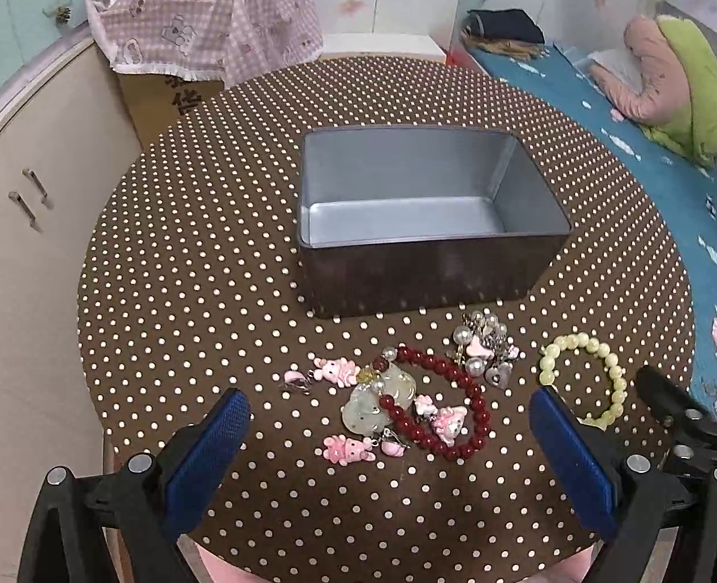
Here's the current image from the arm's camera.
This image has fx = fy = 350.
Which has more distance from the camera: the tin @ 431,276 or point 338,245? Reply in plain English.
Answer:
Comparing point 338,245 with the tin @ 431,276, the object at greater depth is the tin @ 431,276.
distance from camera to the table @ 194,282? Round it. Reply in plain English.
Answer:
The table @ 194,282 appears at a camera distance of 22 cm.
I need to know: is point 259,163 over 10 cm from the camera? Reply YES or NO.
Answer:
YES
Estimate the distance between the camera and the jade pendant @ 372,401. Round it. Reply in plain English.
Answer:
From where the picture was taken, the jade pendant @ 372,401 is about 17 cm away.
Which one is less deep in the scene, point 112,218 or point 288,285? Reply in plain English.
Answer:
Comparing how far point 112,218 and point 288,285 are from the camera, the nearer is point 288,285.
Point 208,121 is further than point 640,220 by how much? Round it. Reply in plain English.
Answer:
Compared with point 640,220, point 208,121 is farther from the lens by 7 cm.
